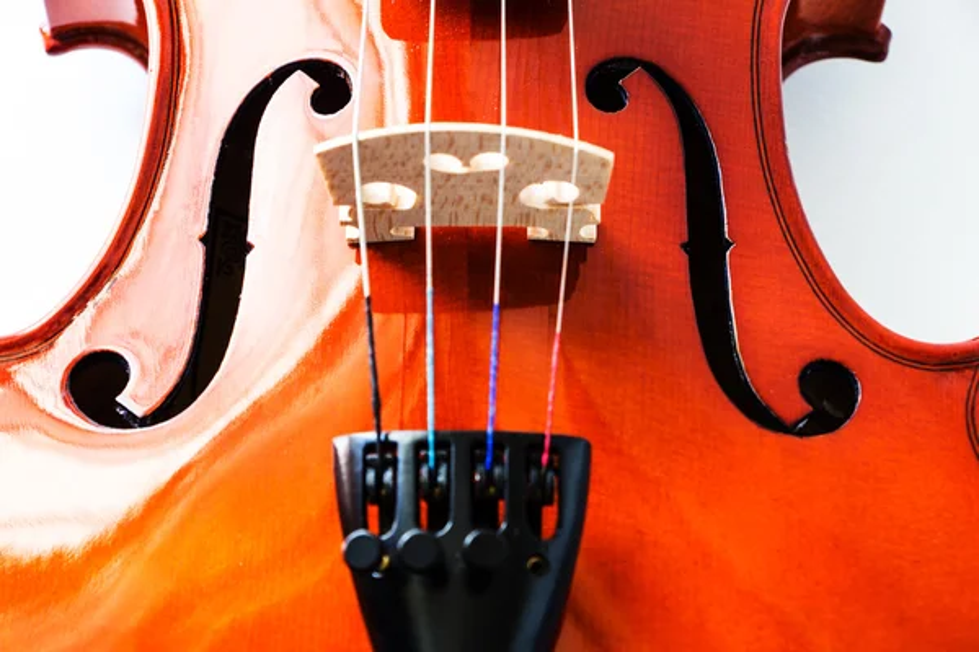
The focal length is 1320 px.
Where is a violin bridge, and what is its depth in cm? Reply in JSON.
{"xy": [467, 181], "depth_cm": 19.2}
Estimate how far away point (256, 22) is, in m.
0.23
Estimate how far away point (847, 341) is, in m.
0.20
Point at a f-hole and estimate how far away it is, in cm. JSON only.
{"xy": [713, 266], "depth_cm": 21.2}
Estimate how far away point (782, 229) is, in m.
0.21
